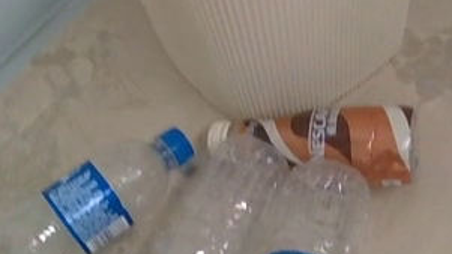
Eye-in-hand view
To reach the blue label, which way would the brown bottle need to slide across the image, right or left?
Left

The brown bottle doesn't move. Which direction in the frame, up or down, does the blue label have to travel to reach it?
Up

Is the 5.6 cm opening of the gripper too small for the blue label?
No

